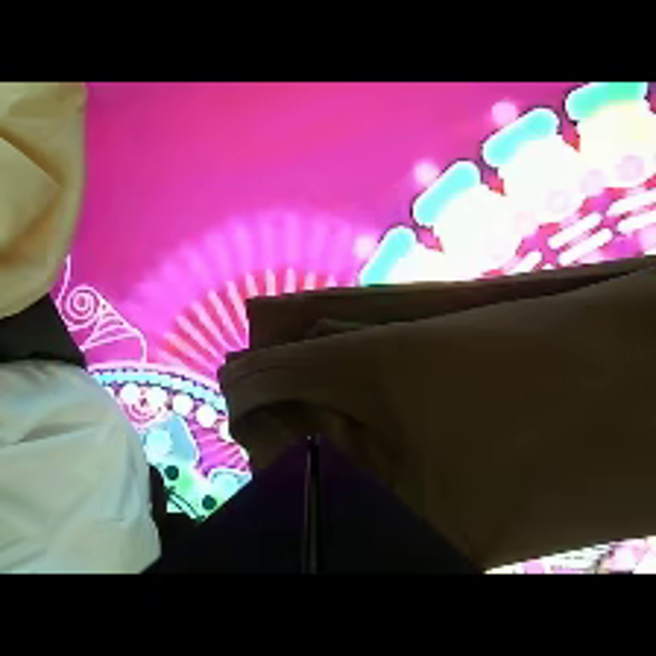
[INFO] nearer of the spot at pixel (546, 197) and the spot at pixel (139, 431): spot at pixel (546, 197)
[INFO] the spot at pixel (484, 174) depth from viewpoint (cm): 47.8
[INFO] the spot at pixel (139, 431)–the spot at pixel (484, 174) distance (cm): 31.6
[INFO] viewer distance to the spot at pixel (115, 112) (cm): 52.4
